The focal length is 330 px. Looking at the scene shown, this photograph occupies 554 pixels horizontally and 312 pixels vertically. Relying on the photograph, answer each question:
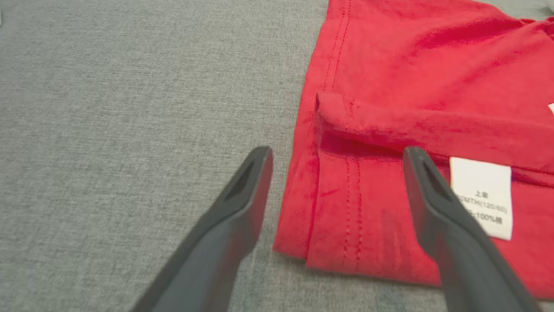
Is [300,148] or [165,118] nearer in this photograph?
[300,148]

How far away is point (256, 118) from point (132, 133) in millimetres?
59

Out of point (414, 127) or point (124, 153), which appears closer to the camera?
point (414, 127)

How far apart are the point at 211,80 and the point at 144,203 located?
0.079 metres

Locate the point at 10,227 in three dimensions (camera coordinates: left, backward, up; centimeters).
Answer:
(10.1, -13.9, -2.7)

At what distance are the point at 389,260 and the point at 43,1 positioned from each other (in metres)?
0.302

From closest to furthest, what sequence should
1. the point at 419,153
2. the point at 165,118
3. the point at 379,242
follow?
the point at 419,153 < the point at 379,242 < the point at 165,118

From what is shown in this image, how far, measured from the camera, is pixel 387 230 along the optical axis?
0.120 metres

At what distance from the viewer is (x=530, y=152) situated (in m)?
0.128

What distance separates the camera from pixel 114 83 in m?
0.189

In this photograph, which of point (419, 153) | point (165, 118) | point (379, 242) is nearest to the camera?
point (419, 153)

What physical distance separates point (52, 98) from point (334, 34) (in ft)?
0.539

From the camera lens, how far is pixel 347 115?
5.18 inches

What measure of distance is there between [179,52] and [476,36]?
19.7 centimetres

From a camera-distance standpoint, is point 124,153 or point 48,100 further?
point 48,100

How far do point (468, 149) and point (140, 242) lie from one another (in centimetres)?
13.7

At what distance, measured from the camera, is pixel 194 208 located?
5.50 inches

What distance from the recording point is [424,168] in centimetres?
8.7

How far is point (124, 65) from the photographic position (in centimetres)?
19.9

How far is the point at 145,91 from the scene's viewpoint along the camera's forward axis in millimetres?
184

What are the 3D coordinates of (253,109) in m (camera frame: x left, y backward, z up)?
(0.012, -0.173, 0.025)

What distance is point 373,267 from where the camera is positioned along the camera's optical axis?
11.5cm

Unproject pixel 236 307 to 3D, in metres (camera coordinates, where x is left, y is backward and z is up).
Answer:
(0.013, -0.117, -0.051)
